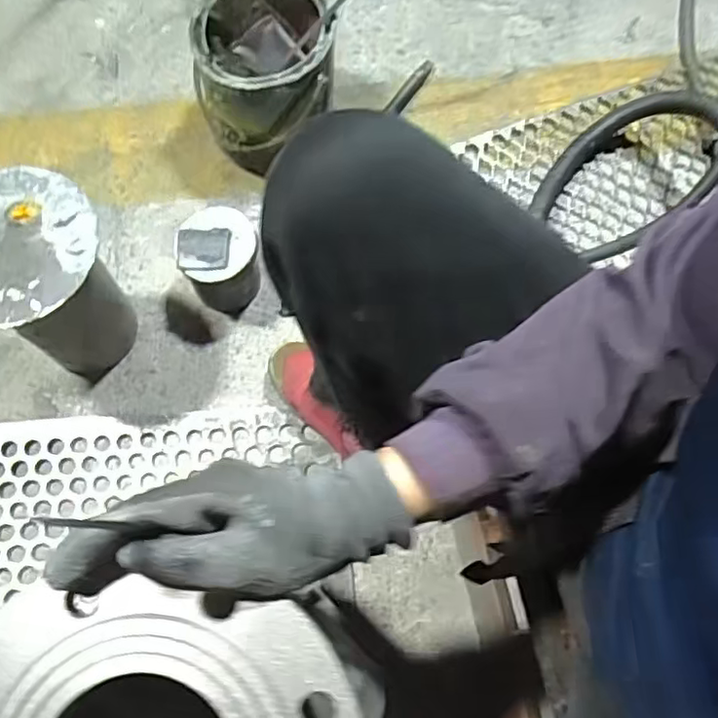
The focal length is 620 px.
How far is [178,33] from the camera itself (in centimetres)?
82.3

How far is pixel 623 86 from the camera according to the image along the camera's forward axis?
0.838 m

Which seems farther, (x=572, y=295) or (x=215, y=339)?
(x=215, y=339)

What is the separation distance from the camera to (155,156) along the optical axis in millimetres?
780

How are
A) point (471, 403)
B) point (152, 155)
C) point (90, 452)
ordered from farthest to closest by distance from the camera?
point (152, 155) → point (90, 452) → point (471, 403)

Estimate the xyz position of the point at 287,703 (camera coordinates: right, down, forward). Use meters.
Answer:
(-0.034, 0.163, 0.281)

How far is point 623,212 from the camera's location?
0.791m

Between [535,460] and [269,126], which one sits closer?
[535,460]

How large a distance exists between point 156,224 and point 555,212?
19.25 inches

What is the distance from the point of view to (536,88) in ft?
2.721

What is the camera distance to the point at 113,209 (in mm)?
761

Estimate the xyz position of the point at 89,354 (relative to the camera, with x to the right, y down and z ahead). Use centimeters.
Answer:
(-29.5, -0.5, 64.4)

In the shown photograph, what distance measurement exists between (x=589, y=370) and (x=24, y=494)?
0.602 meters

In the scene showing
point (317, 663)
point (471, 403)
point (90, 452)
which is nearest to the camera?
point (317, 663)

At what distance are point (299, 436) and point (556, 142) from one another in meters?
0.487

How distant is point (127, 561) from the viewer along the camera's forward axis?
28.0 centimetres

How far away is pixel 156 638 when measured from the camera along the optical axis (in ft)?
0.934

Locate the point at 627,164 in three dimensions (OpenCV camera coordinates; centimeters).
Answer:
(32.5, -23.8, 81.5)

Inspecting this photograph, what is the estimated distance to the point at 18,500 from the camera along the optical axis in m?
0.639

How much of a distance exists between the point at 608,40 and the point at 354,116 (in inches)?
26.02

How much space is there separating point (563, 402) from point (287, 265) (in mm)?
160

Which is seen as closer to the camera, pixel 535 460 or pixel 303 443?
pixel 535 460
